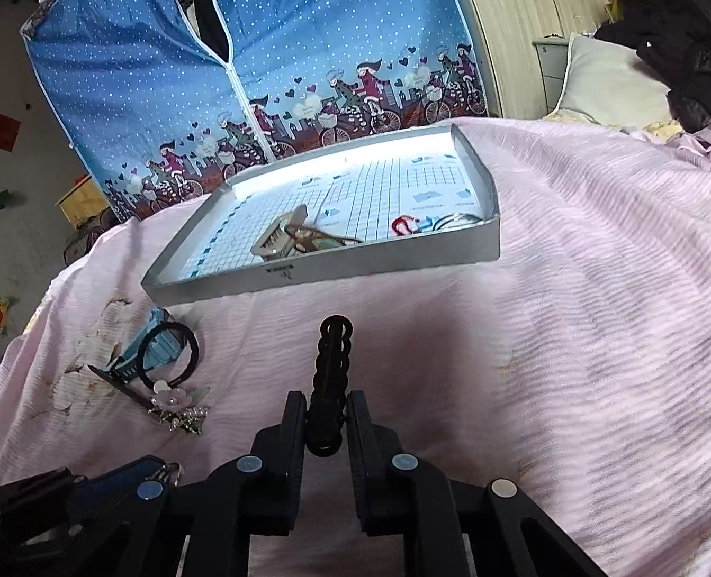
Query: What depth would a depth sensor at the camera report for the point at column 85, row 190 in millimeters?
Result: approx. 1153 millimeters
Query: Pick the nearer of the point at column 405, row 197 and the point at column 548, row 397.
Result: the point at column 548, row 397
Query: 46 millimeters — is the point at column 592, row 402 closer than that to the camera? Return a boolean.
Result: false
Query: I'd like the distance from the camera to the point at column 465, row 160. Give it in millimeters.
Result: approx. 326 millimeters
Query: How far back from the lens is the point at column 573, row 256 in millimeters?
Result: approx. 192 millimeters
Query: The point at column 259, row 60 — depth in millimeters?
Result: approx. 804 millimeters
